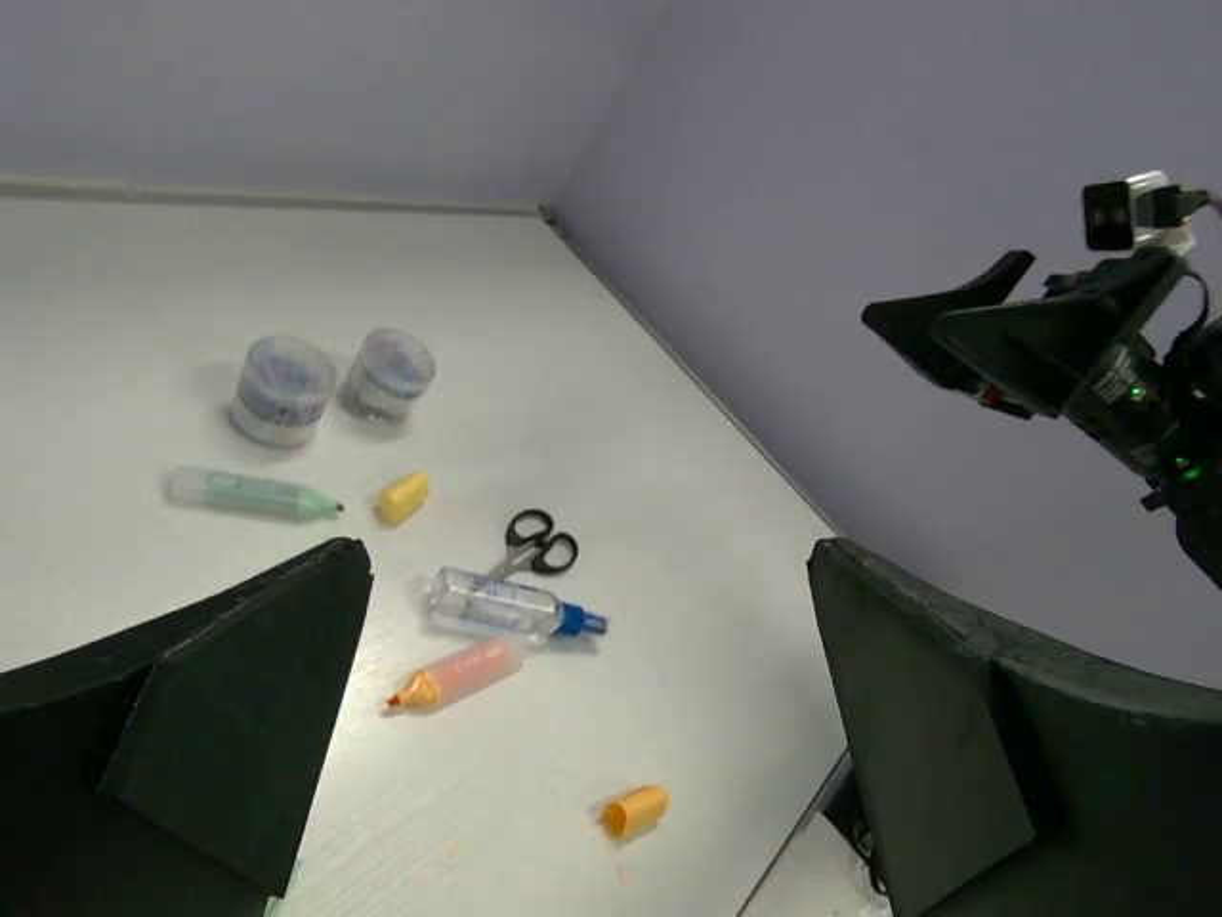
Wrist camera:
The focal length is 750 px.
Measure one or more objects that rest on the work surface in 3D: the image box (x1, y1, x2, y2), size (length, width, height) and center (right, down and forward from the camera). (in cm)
1. clear bottle: [428, 567, 607, 644]; [12.3, 2.3, 2.9]; [-6.6, 10.7, 51.2] cm
2. yellow plastic cap: [376, 472, 430, 525]; [3.8, 2.4, 2.0]; [-14.9, 3.0, 53.2] cm

